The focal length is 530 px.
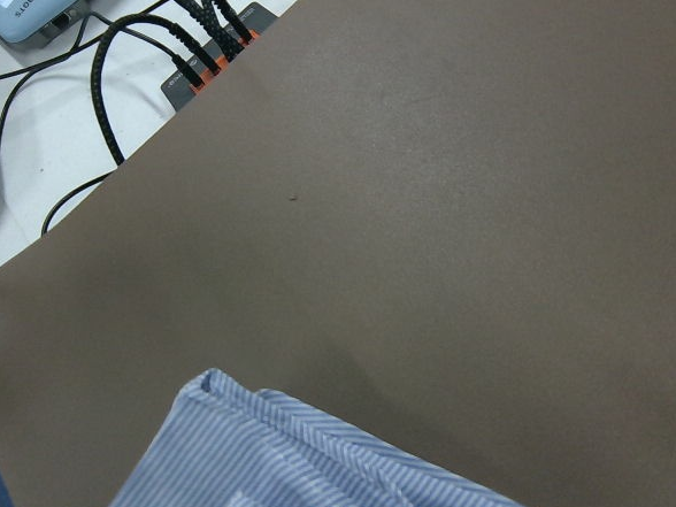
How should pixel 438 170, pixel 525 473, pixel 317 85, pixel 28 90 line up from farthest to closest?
pixel 28 90
pixel 317 85
pixel 438 170
pixel 525 473

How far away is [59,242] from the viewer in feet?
0.848

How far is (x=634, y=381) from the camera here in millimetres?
181

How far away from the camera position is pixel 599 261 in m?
0.194

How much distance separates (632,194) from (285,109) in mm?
148

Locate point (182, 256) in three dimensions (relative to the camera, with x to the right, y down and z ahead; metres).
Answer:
(-0.071, 0.002, 0.240)

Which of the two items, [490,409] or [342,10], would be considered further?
[342,10]

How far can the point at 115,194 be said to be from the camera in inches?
10.17

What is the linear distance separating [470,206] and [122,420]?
0.562 feet

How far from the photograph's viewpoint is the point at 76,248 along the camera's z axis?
25.6 cm

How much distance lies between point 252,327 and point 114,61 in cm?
30.9

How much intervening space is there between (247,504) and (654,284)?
0.521 feet

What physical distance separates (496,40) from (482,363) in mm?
136

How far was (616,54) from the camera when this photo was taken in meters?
0.212

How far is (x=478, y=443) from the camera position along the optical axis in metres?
0.188

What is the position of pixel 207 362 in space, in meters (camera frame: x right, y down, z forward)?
(-0.055, 0.046, 0.223)

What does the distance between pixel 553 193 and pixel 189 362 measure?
16.3 centimetres

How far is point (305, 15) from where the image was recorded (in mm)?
257

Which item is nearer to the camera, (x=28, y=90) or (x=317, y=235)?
(x=317, y=235)

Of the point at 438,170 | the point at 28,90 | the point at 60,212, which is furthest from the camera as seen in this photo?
the point at 28,90

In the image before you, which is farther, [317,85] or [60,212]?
[60,212]

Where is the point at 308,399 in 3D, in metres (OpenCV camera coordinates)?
(-0.012, 0.057, 0.208)

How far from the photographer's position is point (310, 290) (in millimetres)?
220
